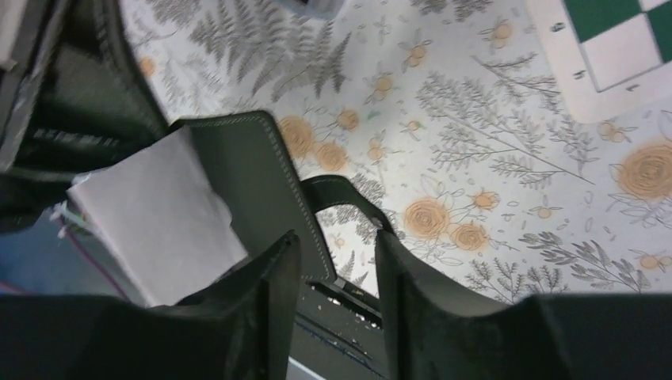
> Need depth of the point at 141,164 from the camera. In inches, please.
about 6.5 inches
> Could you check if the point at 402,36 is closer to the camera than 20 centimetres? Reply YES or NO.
NO
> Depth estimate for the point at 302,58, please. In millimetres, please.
about 300 millimetres
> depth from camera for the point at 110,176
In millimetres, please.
about 157 millimetres
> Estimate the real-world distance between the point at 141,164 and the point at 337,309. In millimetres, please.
about 284 millimetres
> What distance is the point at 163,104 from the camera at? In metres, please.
about 0.360 metres
